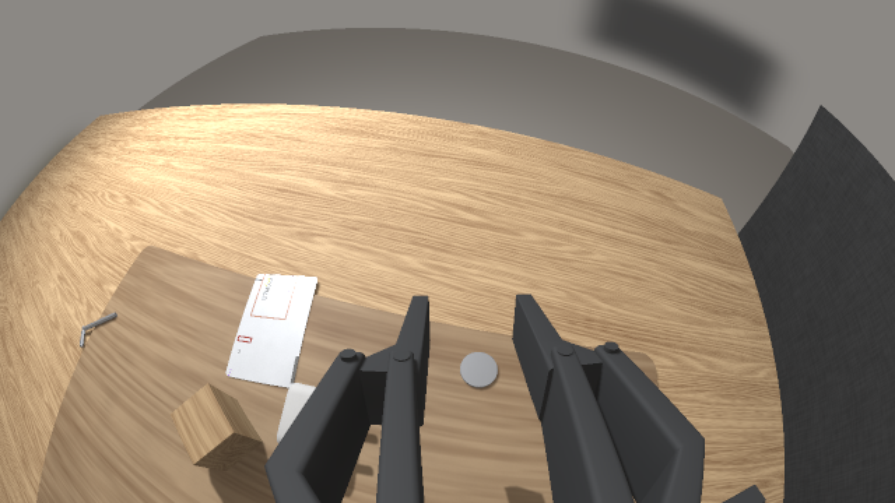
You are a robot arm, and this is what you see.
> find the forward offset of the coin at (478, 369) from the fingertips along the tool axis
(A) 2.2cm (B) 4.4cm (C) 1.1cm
B
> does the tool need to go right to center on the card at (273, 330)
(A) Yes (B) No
B
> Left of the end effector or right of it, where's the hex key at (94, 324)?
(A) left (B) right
A
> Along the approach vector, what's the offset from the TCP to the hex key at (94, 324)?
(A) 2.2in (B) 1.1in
B
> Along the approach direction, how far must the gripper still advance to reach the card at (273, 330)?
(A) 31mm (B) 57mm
B
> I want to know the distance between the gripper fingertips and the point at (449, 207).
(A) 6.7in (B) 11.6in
A
